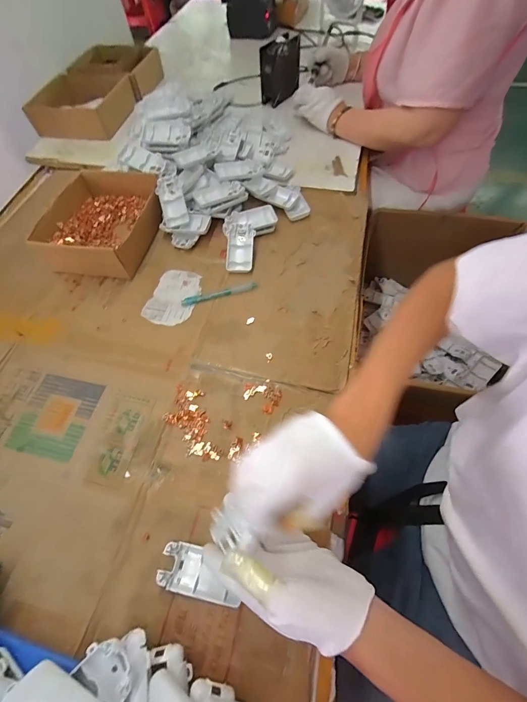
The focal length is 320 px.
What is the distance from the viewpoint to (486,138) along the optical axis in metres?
0.708

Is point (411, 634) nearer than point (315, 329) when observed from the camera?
Yes

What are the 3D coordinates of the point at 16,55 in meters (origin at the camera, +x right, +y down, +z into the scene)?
(-0.931, -1.117, 1.216)

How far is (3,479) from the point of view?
1.371 ft

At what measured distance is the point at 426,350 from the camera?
415mm

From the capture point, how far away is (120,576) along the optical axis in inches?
13.99

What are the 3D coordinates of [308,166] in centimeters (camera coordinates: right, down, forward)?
(9.5, -39.4, 68.6)

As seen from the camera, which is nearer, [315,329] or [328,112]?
[315,329]

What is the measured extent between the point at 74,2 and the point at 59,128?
73.9 cm

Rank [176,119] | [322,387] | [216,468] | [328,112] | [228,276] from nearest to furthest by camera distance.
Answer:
[216,468]
[322,387]
[228,276]
[176,119]
[328,112]

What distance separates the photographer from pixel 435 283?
1.230ft

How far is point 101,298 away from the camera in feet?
1.829

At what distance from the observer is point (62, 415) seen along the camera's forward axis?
1.492 ft

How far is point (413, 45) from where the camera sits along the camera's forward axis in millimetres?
571

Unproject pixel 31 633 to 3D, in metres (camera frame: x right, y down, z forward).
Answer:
(-0.244, 0.297, 0.339)

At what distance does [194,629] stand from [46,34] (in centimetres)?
182.6

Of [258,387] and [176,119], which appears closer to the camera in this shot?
[258,387]

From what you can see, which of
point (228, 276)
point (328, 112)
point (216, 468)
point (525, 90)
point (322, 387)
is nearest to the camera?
point (216, 468)

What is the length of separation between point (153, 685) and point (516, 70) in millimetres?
1053

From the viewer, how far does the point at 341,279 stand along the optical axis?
562mm

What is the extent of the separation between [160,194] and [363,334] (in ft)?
1.872

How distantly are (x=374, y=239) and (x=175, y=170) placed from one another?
0.496 m

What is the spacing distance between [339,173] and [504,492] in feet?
2.094
